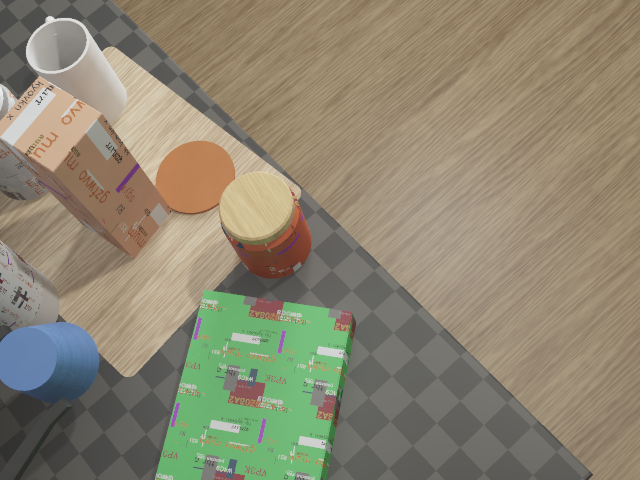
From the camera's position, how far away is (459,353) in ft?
2.638

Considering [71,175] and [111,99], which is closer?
[71,175]

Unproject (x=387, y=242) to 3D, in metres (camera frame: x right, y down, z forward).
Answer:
(0.147, 0.005, 1.870)

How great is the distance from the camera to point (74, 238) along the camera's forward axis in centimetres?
90.9

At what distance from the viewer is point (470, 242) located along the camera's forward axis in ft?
6.044

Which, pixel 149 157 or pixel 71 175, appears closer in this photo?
pixel 71 175

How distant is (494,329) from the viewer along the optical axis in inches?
69.38

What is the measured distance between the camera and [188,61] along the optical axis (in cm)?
213.1

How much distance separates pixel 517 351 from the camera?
5.703ft

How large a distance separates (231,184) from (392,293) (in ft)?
0.620

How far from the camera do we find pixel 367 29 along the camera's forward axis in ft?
6.860

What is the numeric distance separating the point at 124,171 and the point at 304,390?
26.0 cm

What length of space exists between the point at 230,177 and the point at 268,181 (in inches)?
5.02

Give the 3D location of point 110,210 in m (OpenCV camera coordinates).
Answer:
(-0.197, -0.028, 0.808)

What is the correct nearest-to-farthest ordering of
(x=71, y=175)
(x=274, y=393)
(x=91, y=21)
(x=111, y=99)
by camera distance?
(x=71, y=175) < (x=274, y=393) < (x=111, y=99) < (x=91, y=21)

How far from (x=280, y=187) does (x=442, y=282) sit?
3.553ft

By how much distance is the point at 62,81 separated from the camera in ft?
2.865
